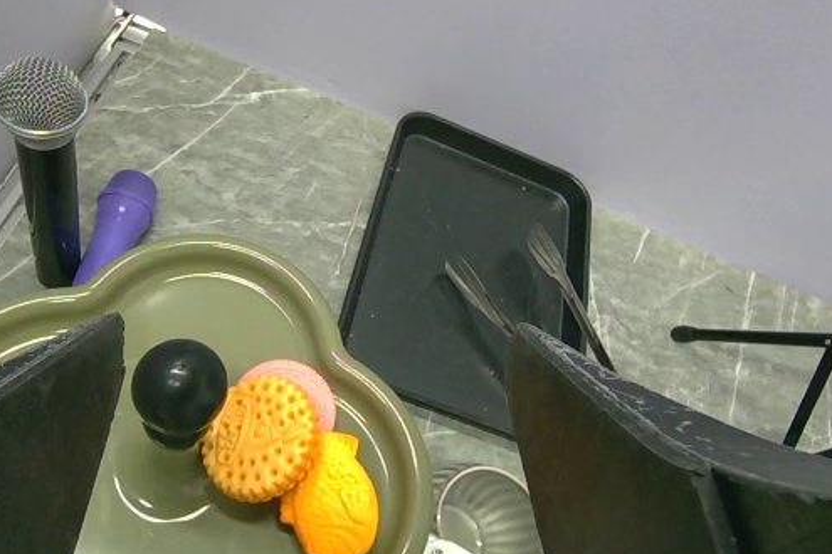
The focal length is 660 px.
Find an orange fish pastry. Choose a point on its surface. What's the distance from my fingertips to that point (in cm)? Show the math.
Where the fingertips would meet: pixel (313, 334), depth ≈ 14.9 cm
Orange fish pastry: pixel (331, 511), depth ≈ 24.5 cm
Forward = object depth - fingertip depth = 24.5 - 14.9 = 9.6 cm
Right of the fingertips ≈ 0.3 cm
Down from the fingertips ≈ 7.8 cm
Distance = √(forward² + right² + down²) = √(9.6² + 0.3² + 7.8²) = 12.4 cm
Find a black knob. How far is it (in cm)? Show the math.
Location: (179, 381)
Opposite edges: (146, 430), (207, 348)
Size in the image = √((207 - 146)² + (430 - 348)²) = 102 px
True size ≈ 3.2 cm
Distance = focal length · true size / size in the image = 660 · 3.2 / 102 = 20.7 cm
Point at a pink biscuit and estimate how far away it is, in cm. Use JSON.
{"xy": [313, 385], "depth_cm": 27.8}
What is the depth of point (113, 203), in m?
0.552
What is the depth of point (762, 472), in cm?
6.6
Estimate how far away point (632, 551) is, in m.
0.084
